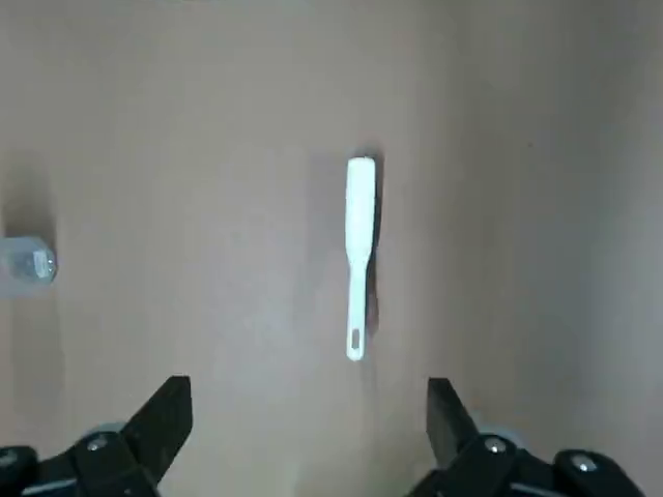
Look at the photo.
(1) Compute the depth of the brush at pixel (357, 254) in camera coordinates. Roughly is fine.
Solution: Approximately 56 centimetres.
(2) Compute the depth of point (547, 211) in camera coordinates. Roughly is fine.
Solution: Approximately 59 centimetres.
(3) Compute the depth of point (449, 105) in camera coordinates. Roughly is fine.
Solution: Approximately 58 centimetres.
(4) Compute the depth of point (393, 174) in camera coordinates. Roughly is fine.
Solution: Approximately 60 centimetres.
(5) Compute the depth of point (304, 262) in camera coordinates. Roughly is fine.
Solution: Approximately 62 centimetres.
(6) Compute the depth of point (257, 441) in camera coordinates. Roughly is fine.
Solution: Approximately 66 centimetres.
